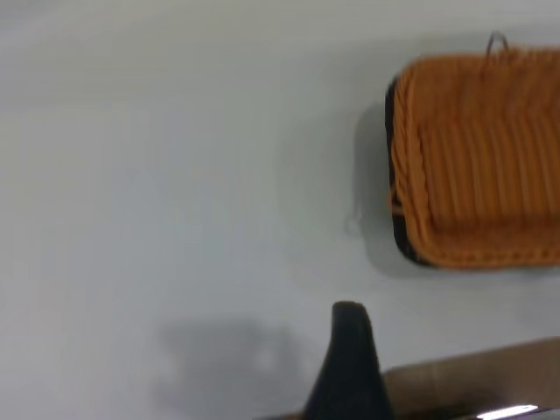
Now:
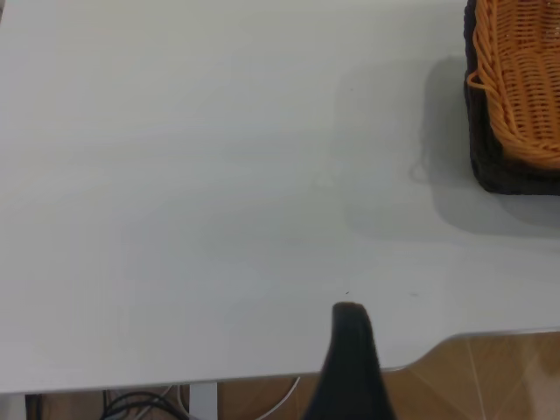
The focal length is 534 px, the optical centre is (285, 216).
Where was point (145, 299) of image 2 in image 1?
[111, 401]
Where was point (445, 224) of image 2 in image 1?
[374, 290]
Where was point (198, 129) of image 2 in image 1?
[135, 211]
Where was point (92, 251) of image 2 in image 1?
[52, 358]
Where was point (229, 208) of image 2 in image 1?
[177, 296]
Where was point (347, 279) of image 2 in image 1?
[291, 356]
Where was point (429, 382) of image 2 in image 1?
hidden
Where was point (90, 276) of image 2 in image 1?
[55, 384]
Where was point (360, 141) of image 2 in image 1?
[294, 209]
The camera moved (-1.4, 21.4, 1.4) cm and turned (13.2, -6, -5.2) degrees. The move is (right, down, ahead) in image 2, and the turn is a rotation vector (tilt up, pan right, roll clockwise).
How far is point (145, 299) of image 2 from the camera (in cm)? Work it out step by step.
Same point in image 1: (111, 401)
Lens distortion: small
Without the rotation = (111, 401) rotated by (-13.2, 6, 5.2) degrees = (133, 528)
Disparity in y = 528 − 299 = 229 px
Pixels from centre = 528 − 216 = 312 px
Depth = (focal length × move down − pixels from centre × move ahead) ÷ disparity = (534 × 21.4 − 312 × 1.4) ÷ 229 = (11427.6 − 436.8) ÷ 229 = 10990.8 ÷ 229 = 48.0 cm
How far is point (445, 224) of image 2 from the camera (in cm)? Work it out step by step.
Same point in image 1: (374, 290)
Lens distortion: small
Without the rotation = (374, 290) rotated by (-13.2, 6, 5.2) degrees = (427, 437)
Disparity in y = 437 − 224 = 213 px
Pixels from centre = 437 − 216 = 221 px
Depth = (focal length × move down − pixels from centre × move ahead) ÷ disparity = (534 × 21.4 − 221 × 1.4) ÷ 213 = (11427.6 − 309.4) ÷ 213 = 11118.2 ÷ 213 = 52.2 cm
